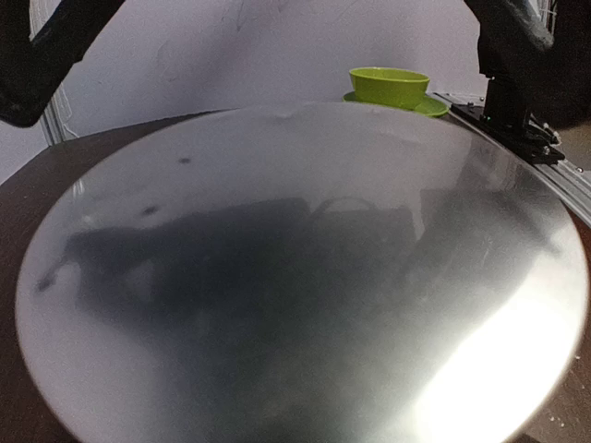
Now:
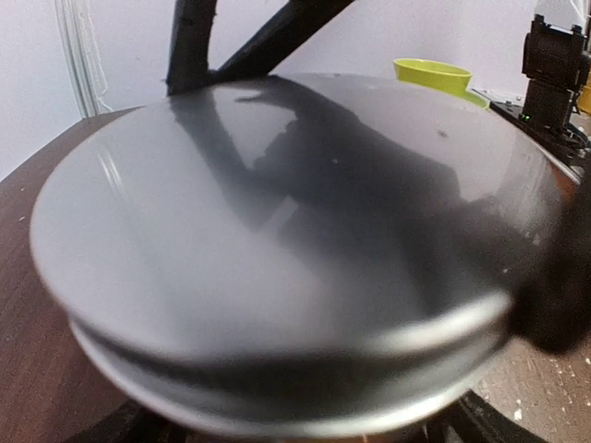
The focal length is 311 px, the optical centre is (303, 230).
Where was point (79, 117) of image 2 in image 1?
[46, 145]
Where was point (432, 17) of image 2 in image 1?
[389, 23]
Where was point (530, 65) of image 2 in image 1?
[487, 65]
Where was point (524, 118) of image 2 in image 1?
[486, 119]
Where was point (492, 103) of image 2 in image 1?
[453, 106]
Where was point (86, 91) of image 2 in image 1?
[51, 119]
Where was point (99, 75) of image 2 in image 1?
[63, 101]
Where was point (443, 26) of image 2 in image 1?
[401, 31]
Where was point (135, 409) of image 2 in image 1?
on the gripper
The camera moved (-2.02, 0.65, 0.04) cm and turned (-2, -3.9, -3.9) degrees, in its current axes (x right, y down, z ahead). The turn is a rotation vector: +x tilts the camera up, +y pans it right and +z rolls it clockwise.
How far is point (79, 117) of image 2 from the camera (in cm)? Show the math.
Same point in image 1: (46, 145)
Lens distortion: too large to triangulate
Depth by eye ≈ 48.6 cm
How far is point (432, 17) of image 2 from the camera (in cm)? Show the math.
Same point in image 1: (389, 23)
Lens distortion: too large to triangulate
Depth by eye ≈ 42.5 cm
